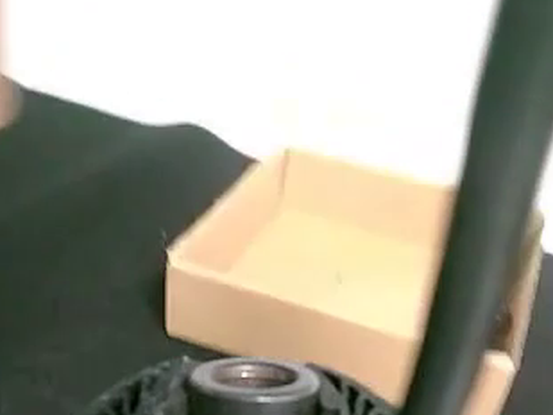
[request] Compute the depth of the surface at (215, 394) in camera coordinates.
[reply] about 10.7 centimetres
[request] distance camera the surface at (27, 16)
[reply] about 59.1 centimetres
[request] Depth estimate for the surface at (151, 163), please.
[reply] about 54.1 centimetres
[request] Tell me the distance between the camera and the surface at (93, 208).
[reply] about 47.8 centimetres
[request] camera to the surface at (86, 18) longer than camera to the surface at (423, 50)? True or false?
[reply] true
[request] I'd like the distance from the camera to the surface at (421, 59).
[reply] about 48.2 centimetres
